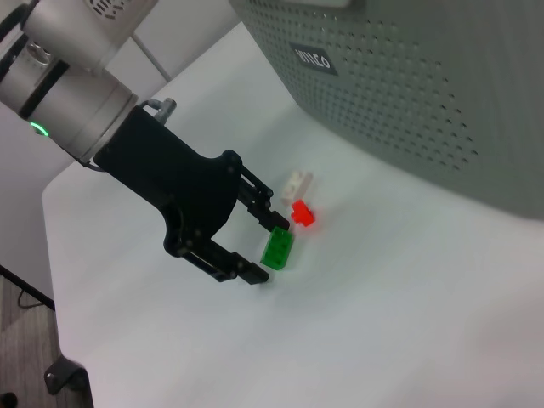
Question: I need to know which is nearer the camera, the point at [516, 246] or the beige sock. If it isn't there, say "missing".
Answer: missing

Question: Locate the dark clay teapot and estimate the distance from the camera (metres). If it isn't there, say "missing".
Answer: missing

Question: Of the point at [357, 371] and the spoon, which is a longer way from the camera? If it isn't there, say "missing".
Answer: missing

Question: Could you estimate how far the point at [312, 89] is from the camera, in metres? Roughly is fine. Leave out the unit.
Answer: 0.42

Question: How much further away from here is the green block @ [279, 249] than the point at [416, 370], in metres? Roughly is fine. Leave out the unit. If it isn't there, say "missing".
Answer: 0.11

